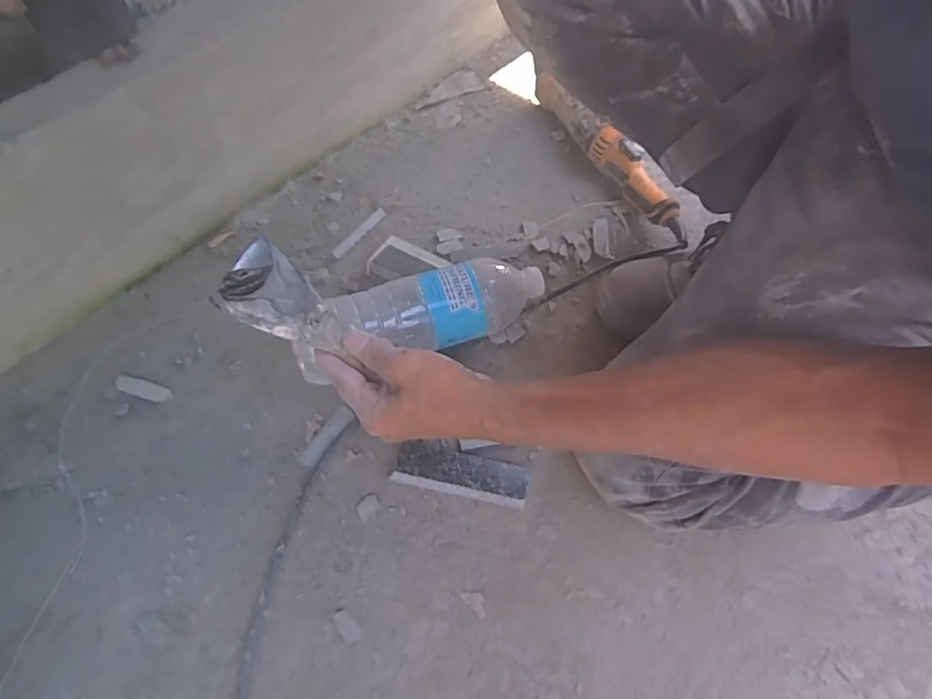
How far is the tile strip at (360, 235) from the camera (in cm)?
63.7
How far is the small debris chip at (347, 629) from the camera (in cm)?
40.6
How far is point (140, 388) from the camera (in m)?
0.50
